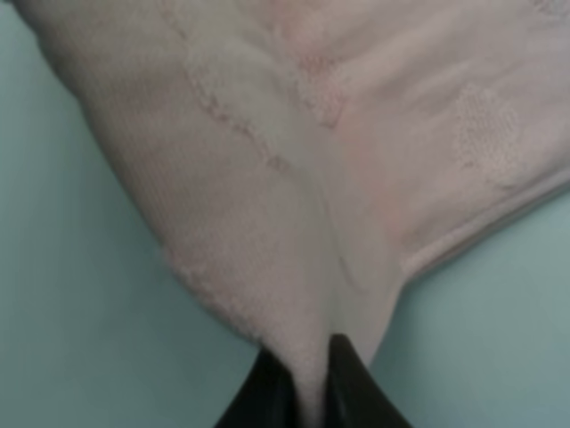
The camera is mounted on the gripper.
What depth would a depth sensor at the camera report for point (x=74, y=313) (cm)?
Roughly 21.4 cm.
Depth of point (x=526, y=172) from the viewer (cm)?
Point (x=526, y=172) sits about 19.6 cm away.
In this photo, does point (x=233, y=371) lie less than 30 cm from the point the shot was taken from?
yes
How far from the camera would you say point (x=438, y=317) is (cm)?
Maybe 21.0 cm.
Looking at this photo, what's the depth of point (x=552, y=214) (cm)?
20.2 cm.
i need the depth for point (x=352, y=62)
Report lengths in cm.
Maybe 19.8 cm.
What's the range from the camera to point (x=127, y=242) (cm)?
Depth: 20.7 cm.
